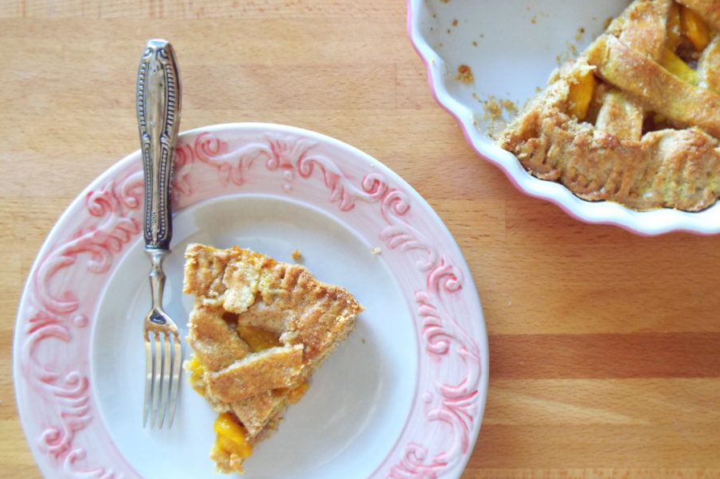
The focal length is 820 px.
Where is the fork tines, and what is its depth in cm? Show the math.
Pixel: (162, 374)
Endpoints: (158, 427), (165, 324)
Apparent size = sqrt((165 - 158)^2 + (427 - 324)^2) = 103 px
True size ≈ 4.8 cm
Distance from the camera = focal length * true size / apparent size = 820 * 4.8 / 103 = 38.2 cm
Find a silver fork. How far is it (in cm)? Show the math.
Pixel: (157, 221)
Endpoints: (157, 39), (160, 424)
Apparent size = sqrt((160 - 157)^2 + (424 - 39)^2) = 385 px
True size ≈ 17.2 cm
Distance from the camera = focal length * true size / apparent size = 820 * 17.2 / 385 = 36.6 cm
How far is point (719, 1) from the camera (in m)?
0.373
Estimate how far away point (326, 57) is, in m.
0.393
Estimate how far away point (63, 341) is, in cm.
37.2
